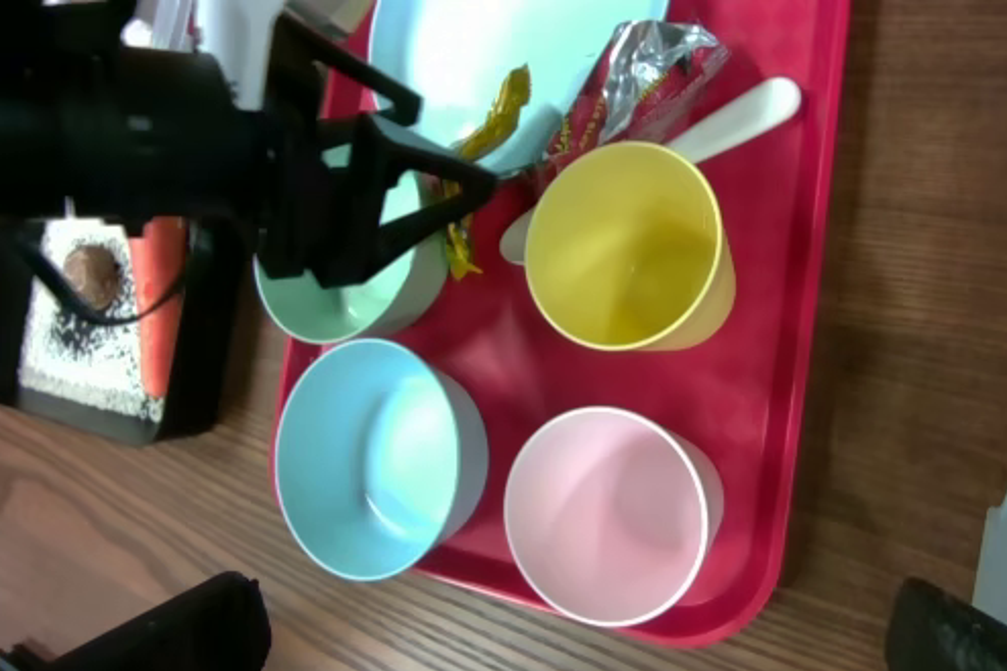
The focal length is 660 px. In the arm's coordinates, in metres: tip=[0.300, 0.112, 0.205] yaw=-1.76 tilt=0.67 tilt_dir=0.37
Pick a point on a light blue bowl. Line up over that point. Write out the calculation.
Light blue bowl: pixel (380, 466)
Where the gripper would land: (760, 502)
Gap right in the image ≈ -0.213 m
Gap up in the image ≈ 0.013 m
Image right, in the arm's axes = (cos(yaw), sin(yaw)) = (cos(-1.76), sin(-1.76)) = (-0.188, -0.982)
Image up, in the arm's axes = (-sin(yaw), cos(yaw)) = (0.982, -0.188)
Move = gap right × image right + gap up × image up = -0.213 × (-0.188, -0.982) + 0.013 × (0.982, -0.188) = (0.053, 0.207) m
Target = tip + move = (0.300, 0.112) + (0.053, 0.207) = (0.353, 0.319) m
Length of the move = √(0.053² + 0.207²) = 0.214 m
Already lined up (within 0.02 m)? 0.214 ≥ 0.02, so no
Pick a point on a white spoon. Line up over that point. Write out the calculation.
White spoon: pixel (765, 105)
Where the gripper would land: (760, 502)
Gap right in the image ≈ 0.009 m
Gap up in the image ≈ 0.177 m
Image right, in the arm's axes = (cos(yaw), sin(yaw)) = (cos(-1.76), sin(-1.76)) = (-0.188, -0.982)
Image up, in the arm's axes = (-sin(yaw), cos(yaw)) = (0.982, -0.188)
Move = gap right × image right + gap up × image up = 0.009 × (-0.188, -0.982) + 0.177 × (0.982, -0.188) = (0.172, -0.042) m
Target = tip + move = (0.300, 0.112) + (0.172, -0.042) = (0.472, 0.070) m
Length of the move = √(0.172² + (-0.042)²) = 0.177 m
Already lined up (within 0.02 m)? 0.177 ≥ 0.02, so no
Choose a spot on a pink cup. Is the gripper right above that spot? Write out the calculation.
Pink cup: pixel (614, 486)
Where the gripper would land: (760, 502)
Gap right in the image ≈ -0.063 m
Gap up in the image ≈ 0.006 m
Image right, in the arm's axes = (cos(yaw), sin(yaw)) = (cos(-1.76), sin(-1.76)) = (-0.188, -0.982)
Image up, in the arm's axes = (-sin(yaw), cos(yaw)) = (0.982, -0.188)
Move = gap right × image right + gap up × image up = -0.063 × (-0.188, -0.982) + 0.006 × (0.982, -0.188) = (0.018, 0.061) m
Target = tip + move = (0.300, 0.112) + (0.018, 0.061) = (0.318, 0.173) m
Length of the move = √(0.018² + 0.061²) = 0.064 m
Lined up (within 0.02 m)? 0.064 ≥ 0.02, so no
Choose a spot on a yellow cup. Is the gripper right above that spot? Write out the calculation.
Yellow cup: pixel (628, 253)
Where the gripper would land: (760, 502)
Gap right in the image ≈ -0.052 m
Gap up in the image ≈ 0.111 m
Image right, in the arm's axes = (cos(yaw), sin(yaw)) = (cos(-1.76), sin(-1.76)) = (-0.188, -0.982)
Image up, in the arm's axes = (-sin(yaw), cos(yaw)) = (0.982, -0.188)
Move = gap right × image right + gap up × image up = -0.052 × (-0.188, -0.982) + 0.111 × (0.982, -0.188) = (0.119, 0.030) m
Target = tip + move = (0.300, 0.112) + (0.119, 0.030) = (0.419, 0.142) m
Length of the move = √(0.119² + 0.030²) = 0.123 m
Lined up (within 0.02 m)? 0.123 ≥ 0.02, so no
